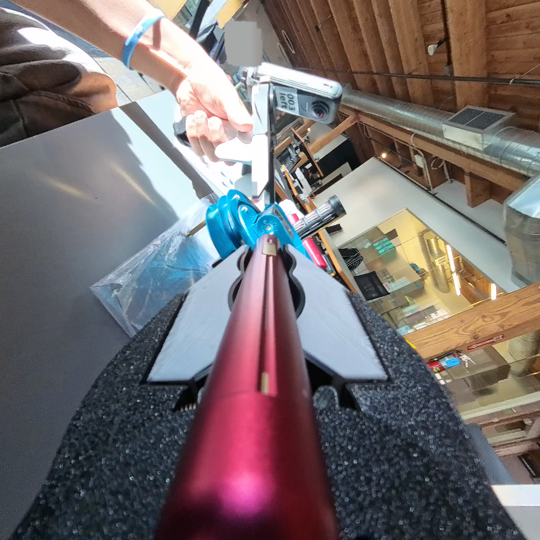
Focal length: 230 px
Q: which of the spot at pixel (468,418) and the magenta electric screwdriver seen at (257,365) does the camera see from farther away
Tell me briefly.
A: Looks like the spot at pixel (468,418).
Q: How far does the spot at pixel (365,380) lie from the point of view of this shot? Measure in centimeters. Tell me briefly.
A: 6 centimetres.
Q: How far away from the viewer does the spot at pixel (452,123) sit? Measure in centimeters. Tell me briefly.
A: Maybe 296 centimetres.
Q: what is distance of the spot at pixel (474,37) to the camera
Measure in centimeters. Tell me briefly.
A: Close to 271 centimetres.
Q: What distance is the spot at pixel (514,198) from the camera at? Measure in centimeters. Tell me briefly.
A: Roughly 231 centimetres.
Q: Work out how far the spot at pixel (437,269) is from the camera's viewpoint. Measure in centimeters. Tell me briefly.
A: Roughly 423 centimetres from the viewpoint.
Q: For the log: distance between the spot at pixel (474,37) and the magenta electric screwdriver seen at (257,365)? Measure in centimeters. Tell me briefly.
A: Roughly 457 centimetres.
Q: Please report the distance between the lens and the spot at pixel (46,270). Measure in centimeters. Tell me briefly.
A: 13 centimetres from the camera.
